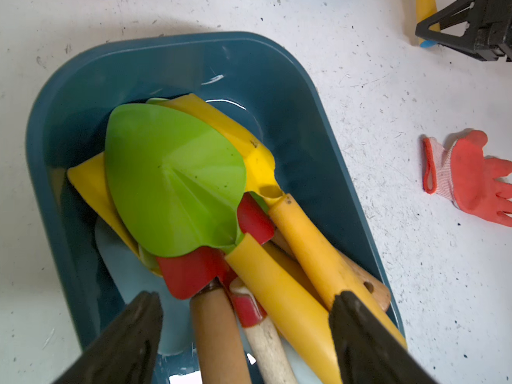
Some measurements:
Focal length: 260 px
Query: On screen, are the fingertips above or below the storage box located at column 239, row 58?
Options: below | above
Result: below
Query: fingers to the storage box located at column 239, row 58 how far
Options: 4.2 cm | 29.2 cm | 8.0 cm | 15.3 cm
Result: 15.3 cm
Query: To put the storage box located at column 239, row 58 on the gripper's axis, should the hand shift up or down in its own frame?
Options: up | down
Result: up
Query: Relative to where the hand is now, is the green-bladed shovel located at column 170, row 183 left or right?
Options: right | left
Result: left
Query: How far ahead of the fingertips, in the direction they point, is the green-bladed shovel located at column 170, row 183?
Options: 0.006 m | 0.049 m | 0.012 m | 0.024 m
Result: 0.049 m
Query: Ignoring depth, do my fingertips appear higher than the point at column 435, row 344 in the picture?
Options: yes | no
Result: yes
